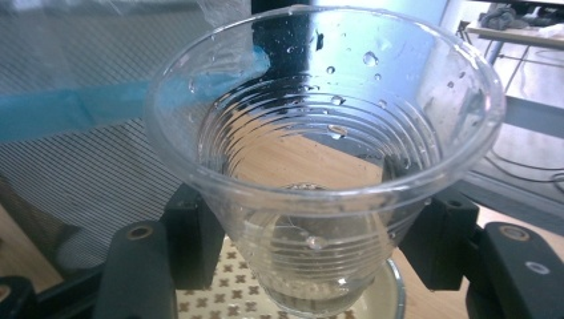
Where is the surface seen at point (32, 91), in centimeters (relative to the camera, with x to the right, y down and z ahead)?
(-12.2, -3.3, 14.1)

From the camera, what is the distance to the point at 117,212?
24.7 cm

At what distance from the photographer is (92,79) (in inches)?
5.92

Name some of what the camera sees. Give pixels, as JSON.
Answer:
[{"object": "clear plastic cup", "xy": [325, 153]}]

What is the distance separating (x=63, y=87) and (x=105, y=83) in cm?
1.9

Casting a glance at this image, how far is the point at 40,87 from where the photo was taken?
0.142 metres

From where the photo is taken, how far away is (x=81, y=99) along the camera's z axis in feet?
0.486

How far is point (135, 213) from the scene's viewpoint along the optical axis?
250mm

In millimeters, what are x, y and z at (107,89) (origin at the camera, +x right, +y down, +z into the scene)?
(-93, -37, 153)

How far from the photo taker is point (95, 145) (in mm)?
205

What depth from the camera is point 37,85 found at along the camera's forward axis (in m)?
0.141

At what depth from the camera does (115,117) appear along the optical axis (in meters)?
0.155
